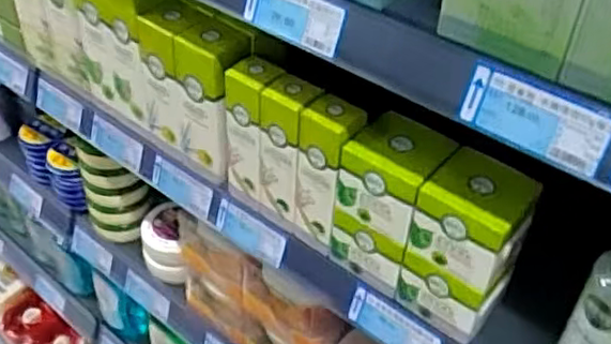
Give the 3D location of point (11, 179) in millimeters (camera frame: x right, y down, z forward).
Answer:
(-453, 11, 1049)

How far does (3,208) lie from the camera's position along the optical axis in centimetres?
136.0

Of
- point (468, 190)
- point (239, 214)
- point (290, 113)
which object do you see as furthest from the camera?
point (239, 214)

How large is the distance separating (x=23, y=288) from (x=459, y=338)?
110.3cm

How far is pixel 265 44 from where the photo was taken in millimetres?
621

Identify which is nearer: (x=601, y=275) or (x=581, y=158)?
(x=581, y=158)

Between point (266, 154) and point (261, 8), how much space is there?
0.491ft

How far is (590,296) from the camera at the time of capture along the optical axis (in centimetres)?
45.5

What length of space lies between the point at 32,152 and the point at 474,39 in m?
0.789

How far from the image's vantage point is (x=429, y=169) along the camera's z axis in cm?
50.9

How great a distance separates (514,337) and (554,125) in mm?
255

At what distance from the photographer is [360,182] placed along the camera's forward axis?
21.01 inches

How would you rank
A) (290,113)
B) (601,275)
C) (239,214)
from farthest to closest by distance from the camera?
(239,214) → (290,113) → (601,275)

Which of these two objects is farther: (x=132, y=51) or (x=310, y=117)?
(x=132, y=51)

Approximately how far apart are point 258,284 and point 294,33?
0.337 meters

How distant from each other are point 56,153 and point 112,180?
139 millimetres

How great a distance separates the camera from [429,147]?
53.1 centimetres

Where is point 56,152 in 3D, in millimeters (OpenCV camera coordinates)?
(-355, -28, 969)

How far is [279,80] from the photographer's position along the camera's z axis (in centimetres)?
57.0

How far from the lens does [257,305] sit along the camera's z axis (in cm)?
75.8

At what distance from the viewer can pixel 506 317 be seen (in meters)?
0.584

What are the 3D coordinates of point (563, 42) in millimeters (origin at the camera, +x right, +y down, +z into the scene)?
(138, -70, 368)

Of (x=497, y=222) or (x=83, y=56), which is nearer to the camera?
(x=497, y=222)
